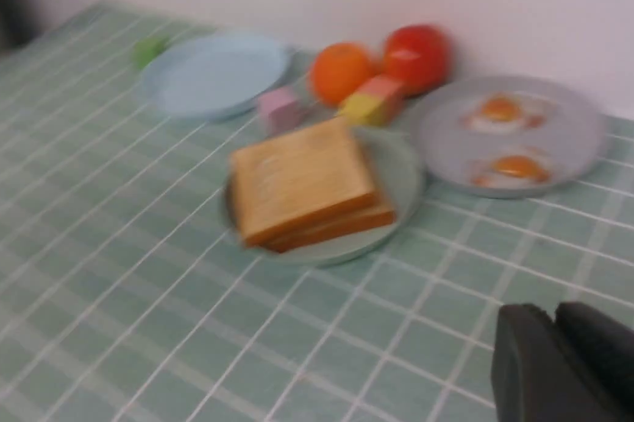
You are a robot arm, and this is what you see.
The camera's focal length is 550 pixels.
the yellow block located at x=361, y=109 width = 0.045 m
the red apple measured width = 0.076 m
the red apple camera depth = 0.579 m
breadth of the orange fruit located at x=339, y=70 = 0.076 m
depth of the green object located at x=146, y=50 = 0.780 m
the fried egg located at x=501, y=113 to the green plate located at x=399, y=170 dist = 0.133 m
